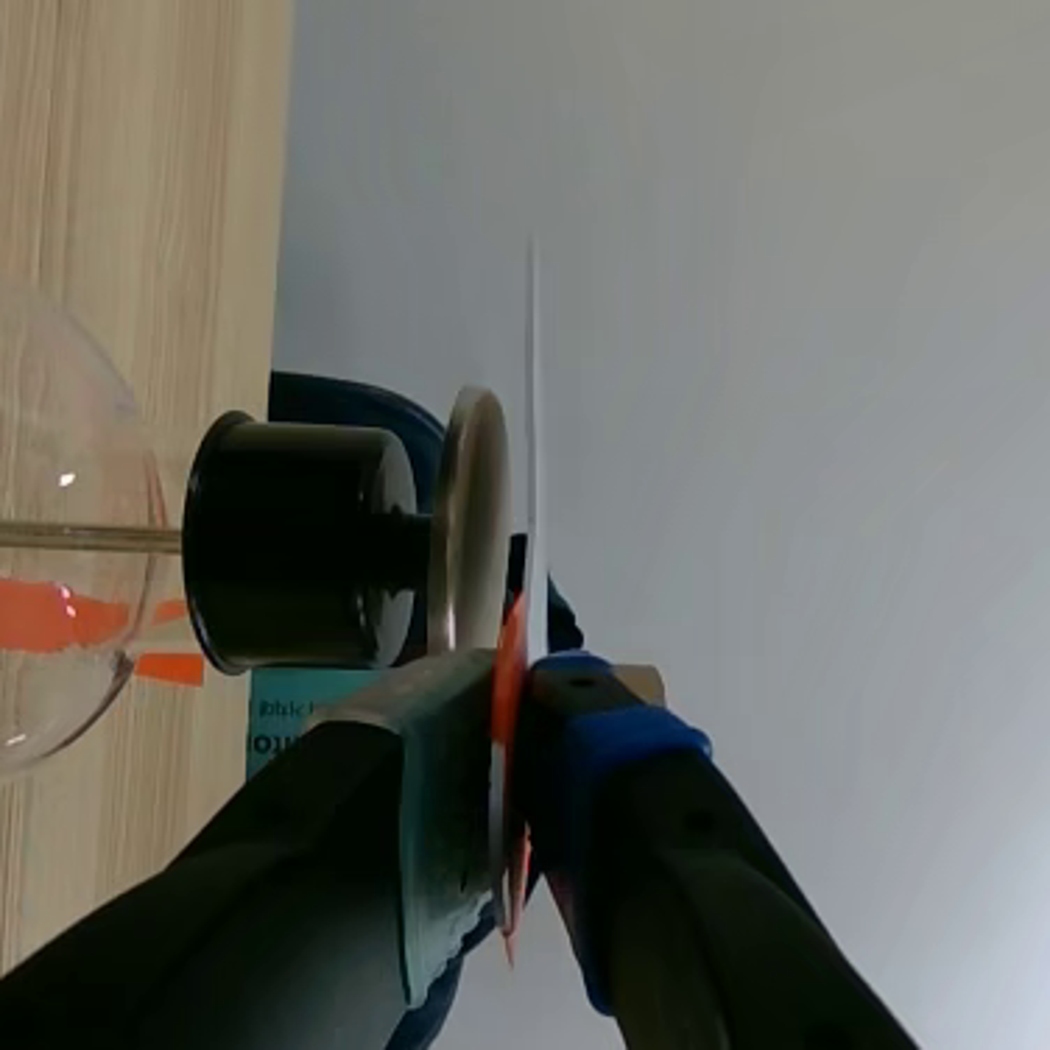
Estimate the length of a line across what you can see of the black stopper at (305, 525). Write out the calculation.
Actual size ≈ 3.5 cm
Edge pixels: (305, 425), (305, 666)
Apparent size = 666 - 425 = 241 px
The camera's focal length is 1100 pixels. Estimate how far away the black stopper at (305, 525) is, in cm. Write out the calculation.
Distance = focal length · actual size / apparent size = 1100 · 3.5 / 241 = 16.0 cm
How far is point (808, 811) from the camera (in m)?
1.304
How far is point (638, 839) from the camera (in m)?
0.092
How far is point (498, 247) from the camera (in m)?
0.891
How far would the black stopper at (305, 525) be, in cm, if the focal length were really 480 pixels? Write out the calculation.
Distance = focal length · actual size / apparent size = 480 · 3.5 / 241 = 7.0 cm
